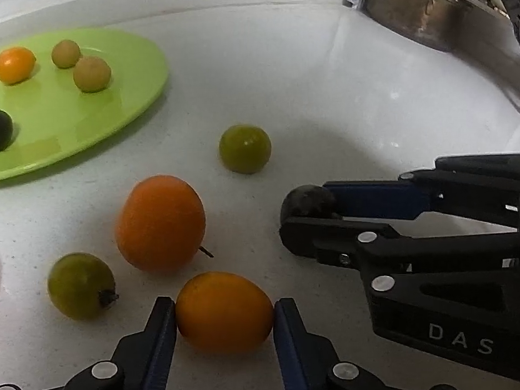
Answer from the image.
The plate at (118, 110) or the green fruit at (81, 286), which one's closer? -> The green fruit
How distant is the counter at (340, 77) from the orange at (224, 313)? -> Approx. 28.4 cm
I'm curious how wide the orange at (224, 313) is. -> Approx. 3.3 cm
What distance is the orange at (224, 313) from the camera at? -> Approx. 10.7 cm
